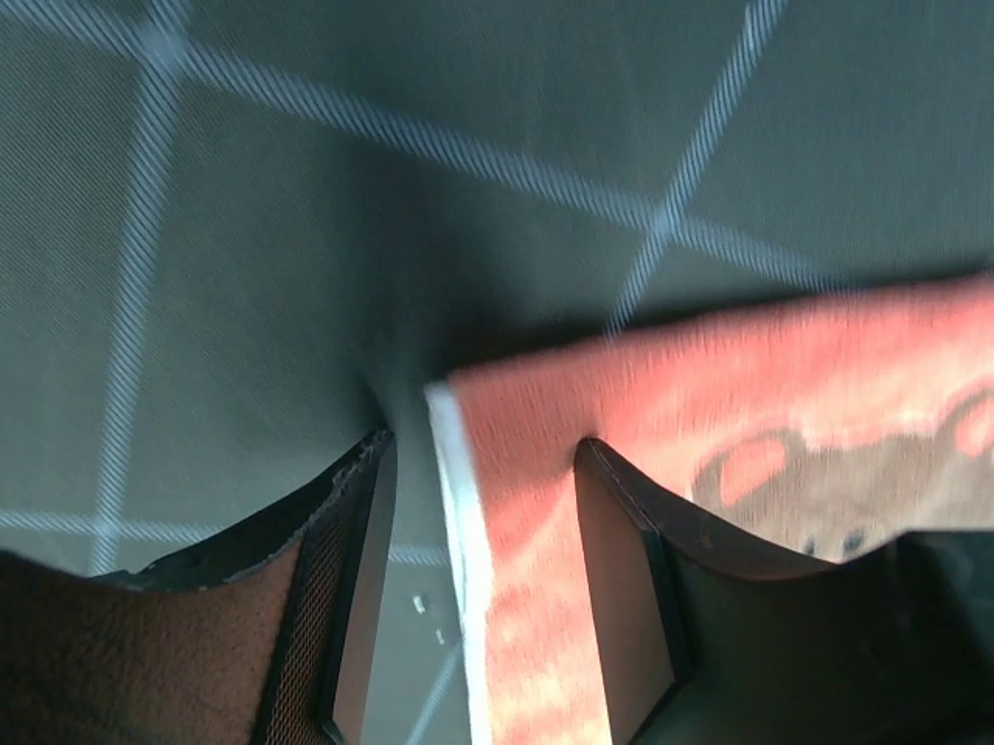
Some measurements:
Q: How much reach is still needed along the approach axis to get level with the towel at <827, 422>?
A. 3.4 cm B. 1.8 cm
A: B.
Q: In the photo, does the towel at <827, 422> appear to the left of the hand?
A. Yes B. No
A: B.
